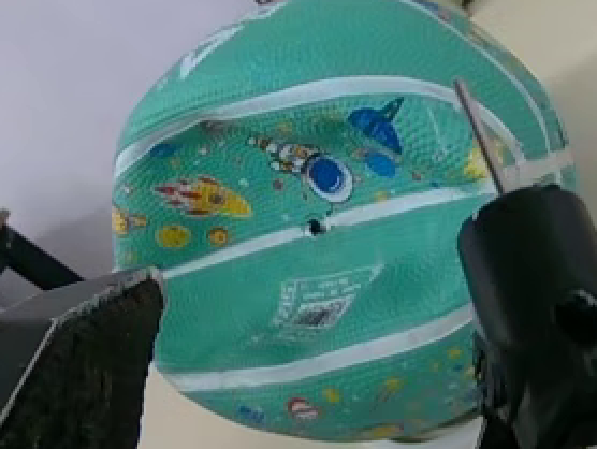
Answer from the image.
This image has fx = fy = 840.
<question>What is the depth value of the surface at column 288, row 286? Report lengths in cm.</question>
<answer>The surface at column 288, row 286 sits about 26.9 cm away.</answer>
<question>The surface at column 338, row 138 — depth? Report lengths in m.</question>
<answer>That's 0.256 m.</answer>
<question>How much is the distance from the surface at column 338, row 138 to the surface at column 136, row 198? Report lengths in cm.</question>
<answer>That's roughly 9.1 cm.</answer>
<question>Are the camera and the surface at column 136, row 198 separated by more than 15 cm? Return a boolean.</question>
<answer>True</answer>
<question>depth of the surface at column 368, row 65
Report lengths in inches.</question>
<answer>It's 9.5 in away.</answer>
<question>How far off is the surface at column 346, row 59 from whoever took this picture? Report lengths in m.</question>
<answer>Around 0.243 m.</answer>
